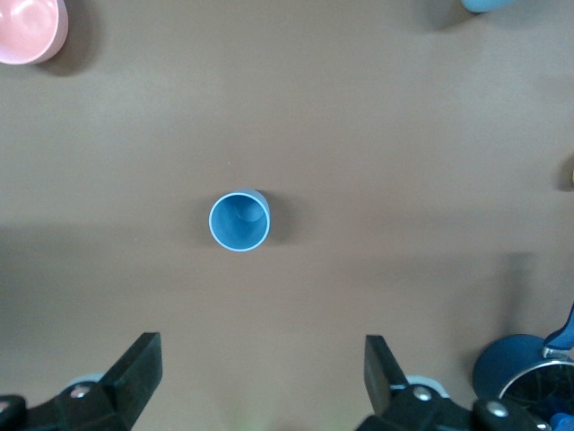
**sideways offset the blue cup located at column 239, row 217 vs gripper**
62 mm to the left.

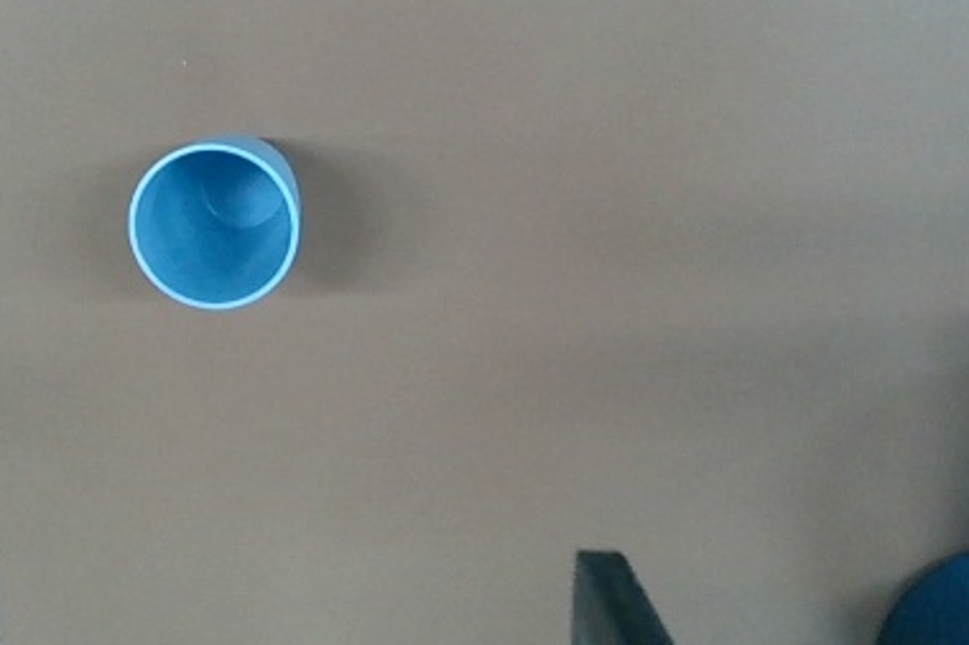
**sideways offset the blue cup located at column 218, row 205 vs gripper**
63 mm to the left.

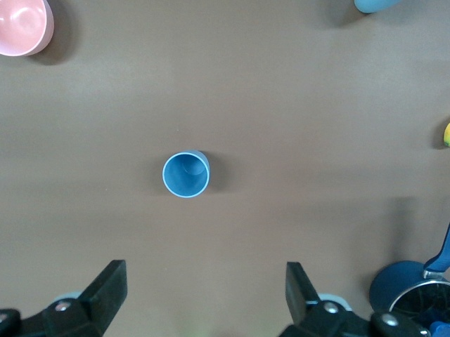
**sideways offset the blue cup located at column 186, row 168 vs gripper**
66 mm to the left.

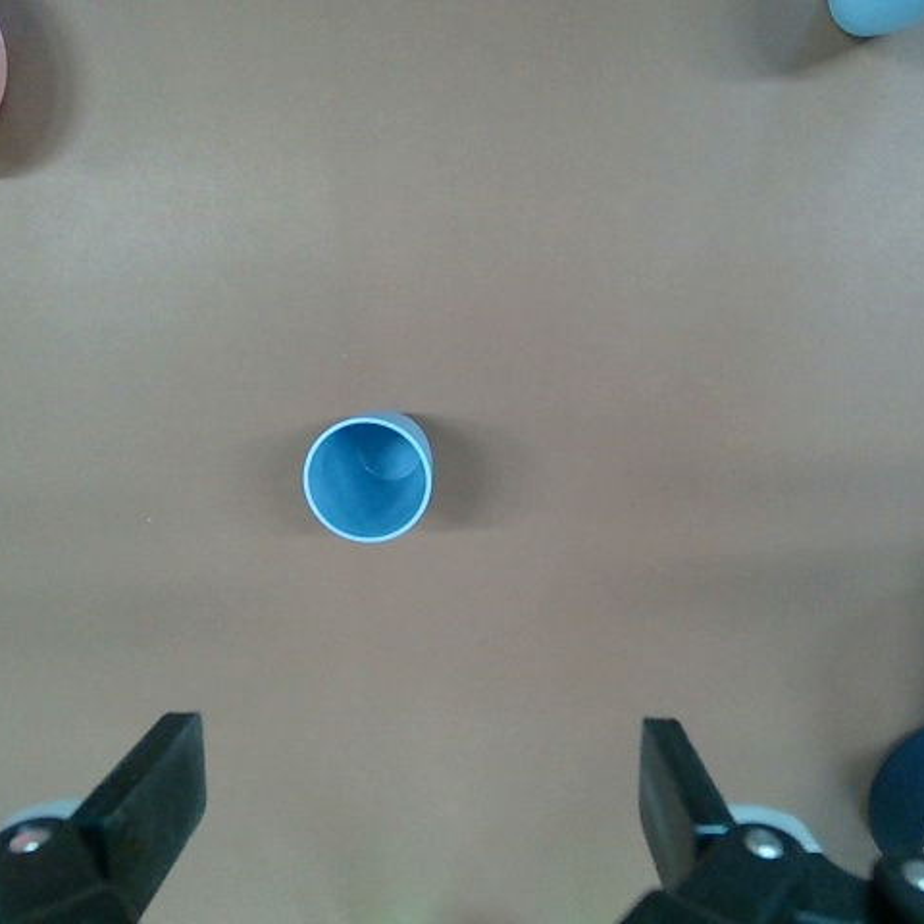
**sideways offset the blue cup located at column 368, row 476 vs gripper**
65 mm to the left.

